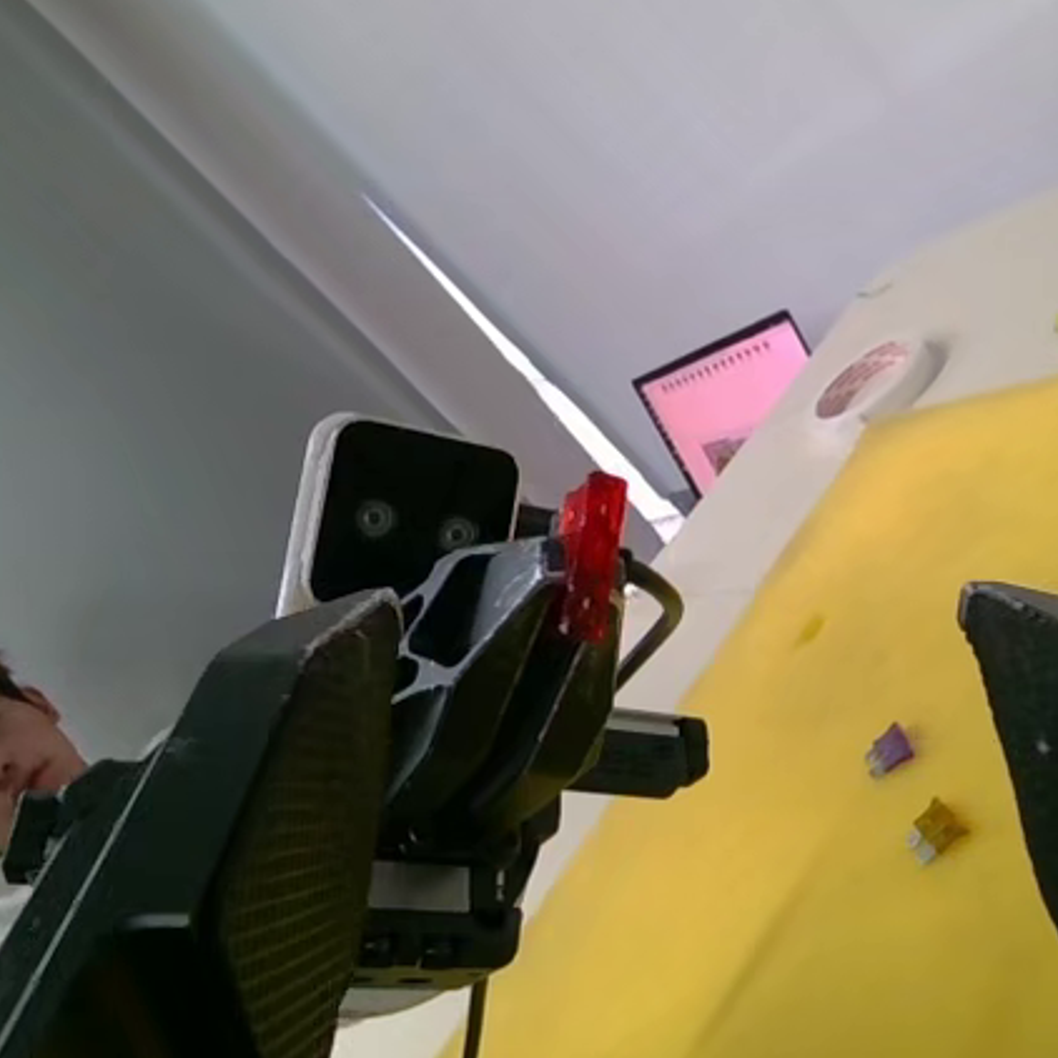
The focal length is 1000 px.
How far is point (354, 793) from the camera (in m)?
0.086
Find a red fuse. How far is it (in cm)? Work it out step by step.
Pixel: (595, 550)
Edges: (581, 637), (596, 473)
Span in pixels = sqrt((596 - 581)^2 + (637 - 473)^2) = 165 px
Physical span ≈ 2.1 cm
Distance = focal length * physical span / span in pixels = 1000 * 2.1 / 165 = 12.7 cm
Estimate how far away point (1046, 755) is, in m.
0.088
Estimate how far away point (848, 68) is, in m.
0.838
